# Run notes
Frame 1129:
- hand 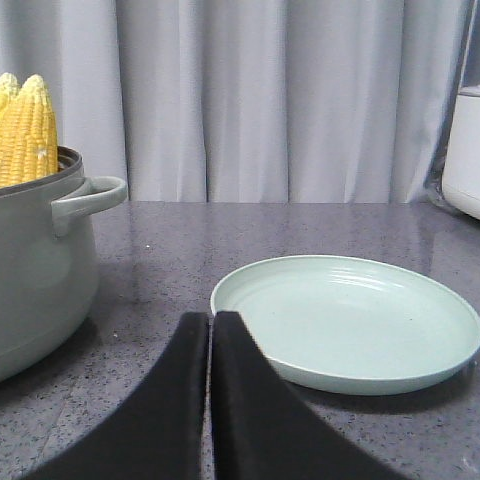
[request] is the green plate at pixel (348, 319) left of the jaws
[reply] No
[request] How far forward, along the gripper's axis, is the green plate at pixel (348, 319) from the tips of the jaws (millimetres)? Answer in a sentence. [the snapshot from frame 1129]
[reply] The fingertips would come level with the green plate at pixel (348, 319) after a forward move of 250 millimeters.
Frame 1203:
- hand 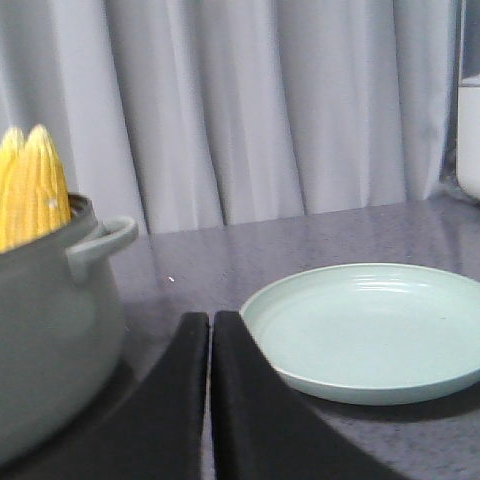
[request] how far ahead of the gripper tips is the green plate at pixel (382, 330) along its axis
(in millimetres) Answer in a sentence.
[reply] Ignoring sideways offset, the green plate at pixel (382, 330) is ahead of the fingertips along the tool axis by 235 millimeters.
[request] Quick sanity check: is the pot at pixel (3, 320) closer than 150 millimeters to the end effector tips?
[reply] No
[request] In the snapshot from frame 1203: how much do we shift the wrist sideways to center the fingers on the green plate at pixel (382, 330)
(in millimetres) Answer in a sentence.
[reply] The arm's lateral step to align the jaws with the green plate at pixel (382, 330) is 136 millimeters right.
